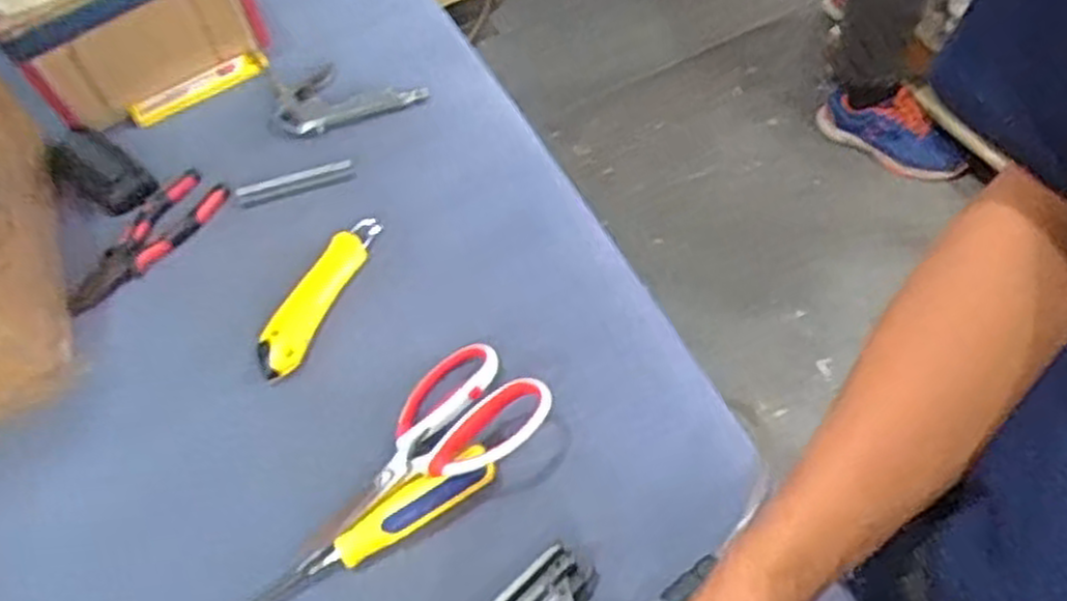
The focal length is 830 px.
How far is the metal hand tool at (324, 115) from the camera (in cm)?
77.7
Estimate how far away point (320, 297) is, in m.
0.64
